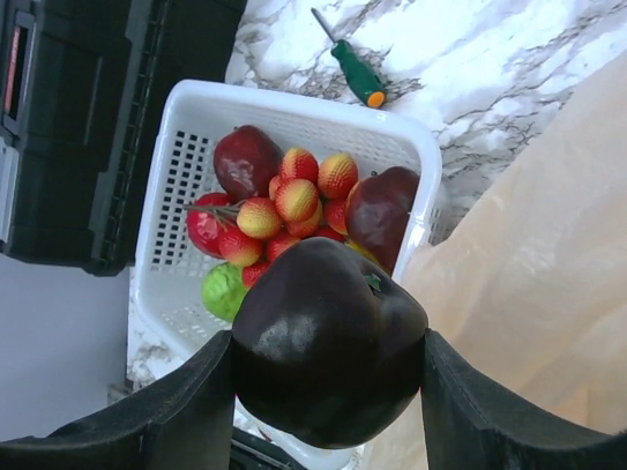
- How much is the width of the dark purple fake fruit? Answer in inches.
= 2.2
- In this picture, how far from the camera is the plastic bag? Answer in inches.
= 6.2
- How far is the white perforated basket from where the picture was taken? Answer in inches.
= 19.8
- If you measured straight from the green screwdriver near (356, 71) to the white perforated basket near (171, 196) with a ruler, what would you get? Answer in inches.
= 9.6
